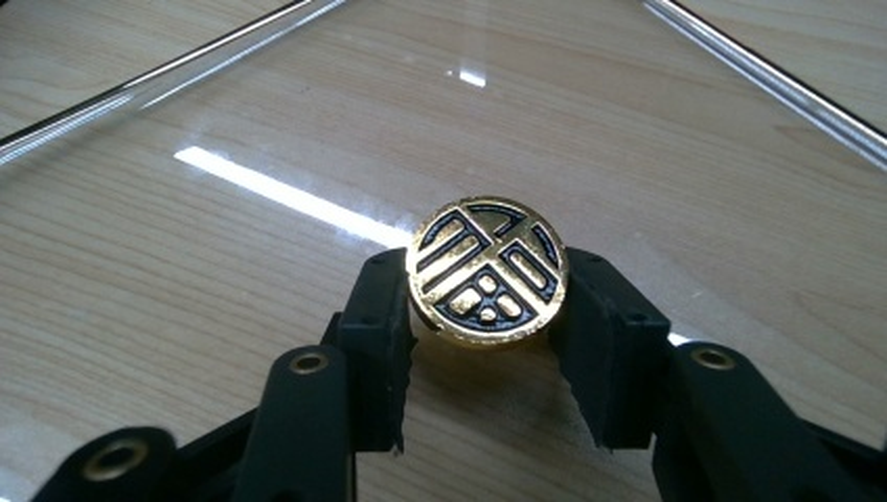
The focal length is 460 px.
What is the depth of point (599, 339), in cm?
7.4
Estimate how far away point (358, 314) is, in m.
0.073
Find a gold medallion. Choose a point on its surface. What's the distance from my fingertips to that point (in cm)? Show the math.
Where the fingertips would meet: pixel (478, 277), depth ~ 11.2 cm
Gold medallion: pixel (488, 266), depth ~ 8.7 cm
Forward = object depth - fingertip depth = 8.7 - 11.2 = -2.5 cm
Right of the fingertips ~ 0.0 cm
Down from the fingertips ~ -0.4 cm
Straight-line distance = sqrt(forward**2 + right**2 + down**2) = sqrt((-2.5)**2 + 0.0**2 + (-0.4)**2) = 2.5 cm
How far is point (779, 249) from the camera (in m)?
0.125
